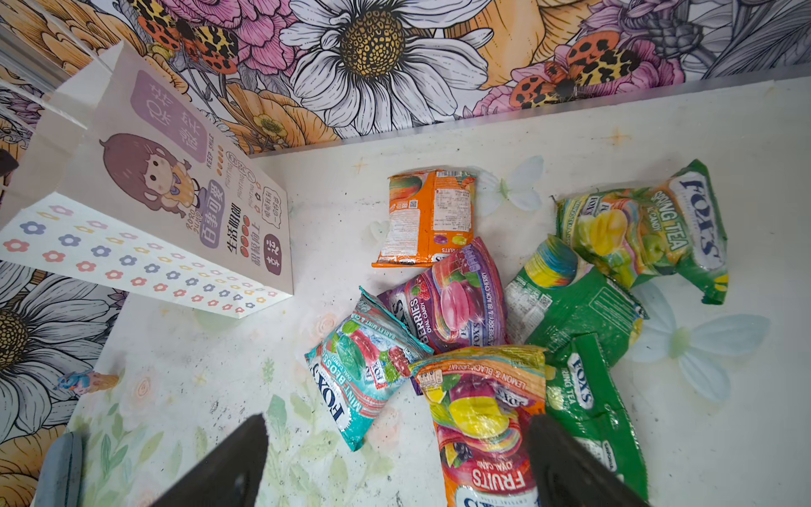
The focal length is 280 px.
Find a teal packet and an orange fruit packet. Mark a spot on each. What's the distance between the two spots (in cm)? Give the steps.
Teal packet: pixel (359, 363), depth ≈ 33.0 cm
Orange fruit packet: pixel (432, 196), depth ≈ 38.7 cm
Gap across the image ≈ 21.5 cm
Depth gap = 38.7 − 33.0 = 5.7 cm
Distance = √(gap across the image² + depth gap²) = √(21.5² + 5.7²) = 22.2 cm
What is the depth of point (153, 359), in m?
0.523
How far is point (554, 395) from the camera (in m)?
0.246
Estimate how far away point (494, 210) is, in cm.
38.6
